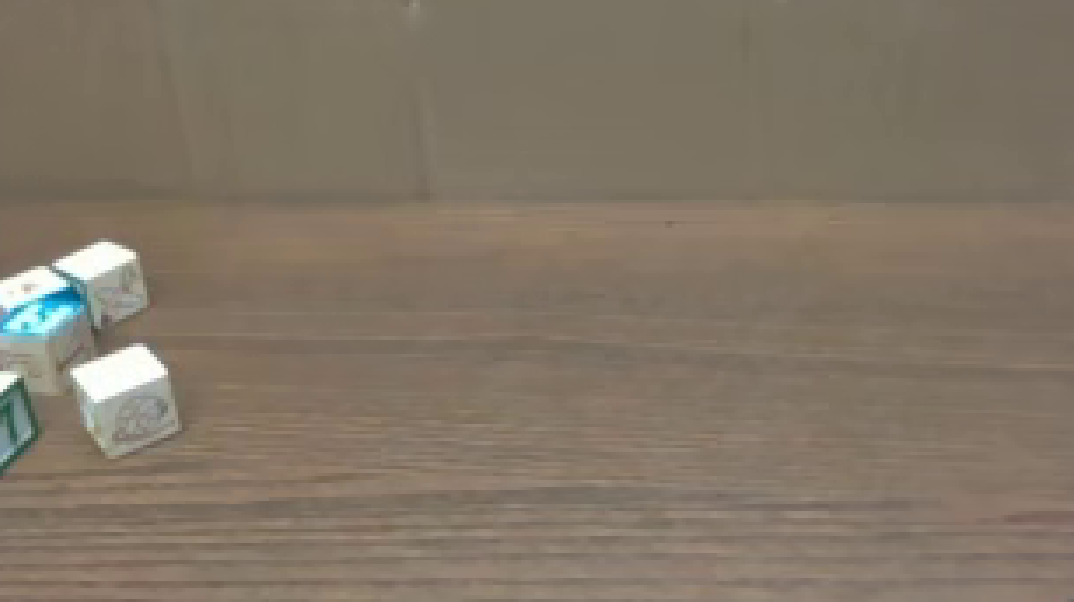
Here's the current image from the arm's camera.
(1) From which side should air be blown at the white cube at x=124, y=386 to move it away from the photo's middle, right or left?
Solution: Right
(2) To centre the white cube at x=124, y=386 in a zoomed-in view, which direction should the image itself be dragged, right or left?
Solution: Right
